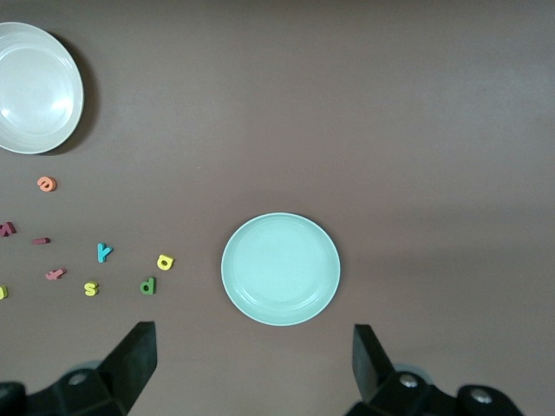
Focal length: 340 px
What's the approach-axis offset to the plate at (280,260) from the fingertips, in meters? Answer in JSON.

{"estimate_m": 0.409}

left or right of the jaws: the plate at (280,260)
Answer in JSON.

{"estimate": "right"}

